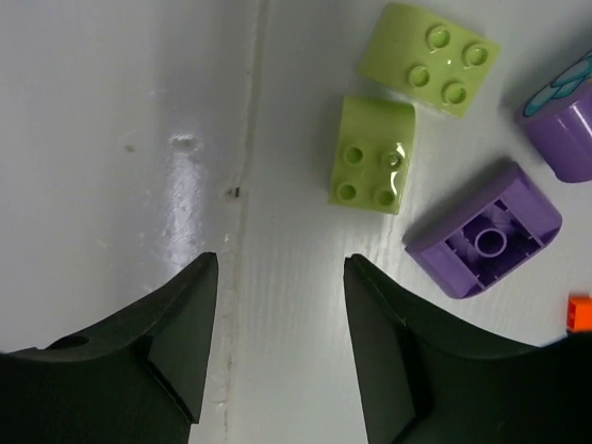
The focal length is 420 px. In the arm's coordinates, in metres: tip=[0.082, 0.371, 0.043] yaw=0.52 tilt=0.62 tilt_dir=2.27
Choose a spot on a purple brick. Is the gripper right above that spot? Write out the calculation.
Purple brick: at (508, 222)
Where the gripper would land: (296, 216)
Error right in the image ~ 0.093 m
Error up in the image ~ 0.006 m
Image right, in the arm's axes = (cos(yaw), sin(yaw)) = (cos(0.52), sin(0.52)) = (0.868, 0.497)
Image up, in the arm's axes = (-sin(yaw), cos(yaw)) = (-0.497, 0.868)
Move = error right * image right + error up * image up = 0.093 * (0.868, 0.497) + 0.006 * (-0.497, 0.868) = (0.078, 0.051) m
New position = tip + move = (0.082, 0.371) + (0.078, 0.051) = (0.160, 0.422) m
Length of the move = sqrt(0.078**2 + 0.051**2) = 0.093 m
Lined up (within 0.02 m)? 0.093 >= 0.02, so no
